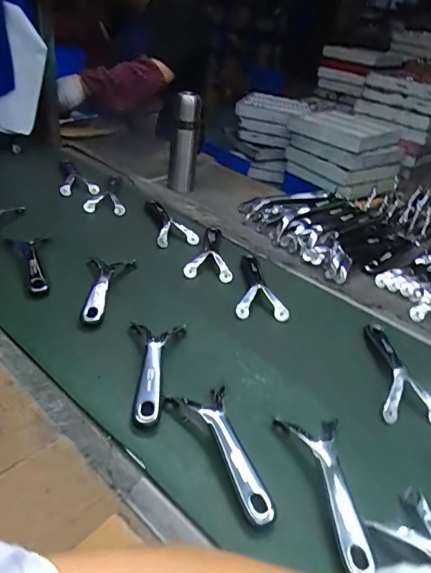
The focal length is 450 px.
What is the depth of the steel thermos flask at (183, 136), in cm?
110.2
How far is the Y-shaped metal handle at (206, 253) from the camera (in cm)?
90.9
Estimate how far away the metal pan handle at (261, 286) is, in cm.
82.7
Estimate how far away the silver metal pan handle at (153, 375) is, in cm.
61.9
